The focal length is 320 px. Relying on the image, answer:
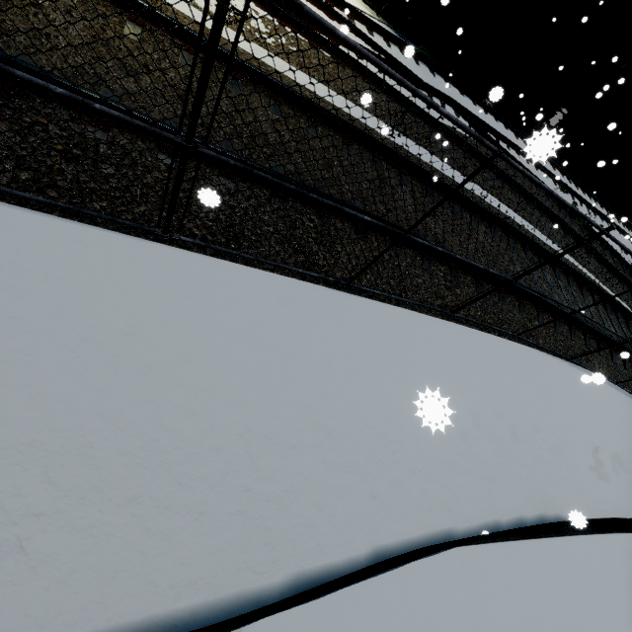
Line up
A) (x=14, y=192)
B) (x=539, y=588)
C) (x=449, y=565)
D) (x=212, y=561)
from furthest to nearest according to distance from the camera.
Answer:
1. (x=539, y=588)
2. (x=449, y=565)
3. (x=14, y=192)
4. (x=212, y=561)

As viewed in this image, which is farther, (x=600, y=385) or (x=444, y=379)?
(x=600, y=385)

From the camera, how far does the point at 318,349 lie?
133 inches

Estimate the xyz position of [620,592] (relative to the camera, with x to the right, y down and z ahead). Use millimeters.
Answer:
(3820, 3461, 3963)

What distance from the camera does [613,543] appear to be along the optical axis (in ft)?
14.2

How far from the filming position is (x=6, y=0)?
10.2 ft

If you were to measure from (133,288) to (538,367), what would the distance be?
6.61 metres

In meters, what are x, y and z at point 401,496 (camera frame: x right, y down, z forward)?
(0.87, 1.84, 3.22)

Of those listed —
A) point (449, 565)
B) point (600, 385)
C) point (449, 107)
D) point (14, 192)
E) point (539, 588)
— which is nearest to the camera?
point (14, 192)

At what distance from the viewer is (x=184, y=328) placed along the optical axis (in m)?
2.73

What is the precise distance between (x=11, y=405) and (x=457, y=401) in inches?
173

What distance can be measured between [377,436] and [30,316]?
309 cm

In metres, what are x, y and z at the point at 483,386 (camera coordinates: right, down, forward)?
(2.47, 1.04, 4.66)

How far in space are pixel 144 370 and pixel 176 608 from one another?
162 centimetres

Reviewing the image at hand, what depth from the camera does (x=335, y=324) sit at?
12.0ft

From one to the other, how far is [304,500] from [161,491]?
1142 millimetres

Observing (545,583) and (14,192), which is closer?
(14,192)

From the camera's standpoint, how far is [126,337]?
2.47m

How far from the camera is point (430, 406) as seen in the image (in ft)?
4.06

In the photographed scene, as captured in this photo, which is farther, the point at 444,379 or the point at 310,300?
the point at 444,379

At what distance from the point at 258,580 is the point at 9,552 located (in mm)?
1589

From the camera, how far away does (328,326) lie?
360 centimetres

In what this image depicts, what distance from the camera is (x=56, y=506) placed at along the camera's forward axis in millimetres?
1891
